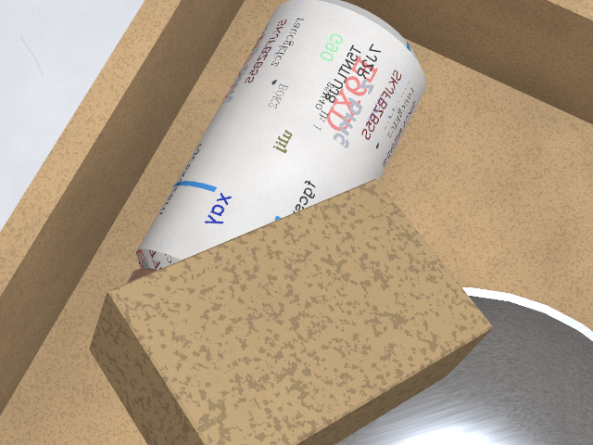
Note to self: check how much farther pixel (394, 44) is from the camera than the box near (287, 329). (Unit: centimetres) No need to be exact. 8
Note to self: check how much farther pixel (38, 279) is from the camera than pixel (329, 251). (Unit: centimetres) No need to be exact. 5
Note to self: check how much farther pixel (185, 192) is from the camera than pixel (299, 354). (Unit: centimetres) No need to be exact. 7
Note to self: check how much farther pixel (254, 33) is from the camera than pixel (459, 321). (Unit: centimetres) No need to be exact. 13
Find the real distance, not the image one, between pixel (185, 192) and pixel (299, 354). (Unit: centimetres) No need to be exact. 9
